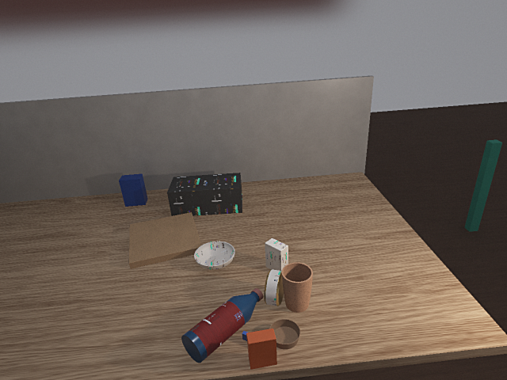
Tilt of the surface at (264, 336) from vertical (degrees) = 89
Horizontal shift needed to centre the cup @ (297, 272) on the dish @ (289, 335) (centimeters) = 10.8
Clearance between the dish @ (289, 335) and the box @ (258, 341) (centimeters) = 1.2
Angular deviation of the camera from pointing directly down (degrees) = 63
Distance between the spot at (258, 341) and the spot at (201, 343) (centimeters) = 12.0
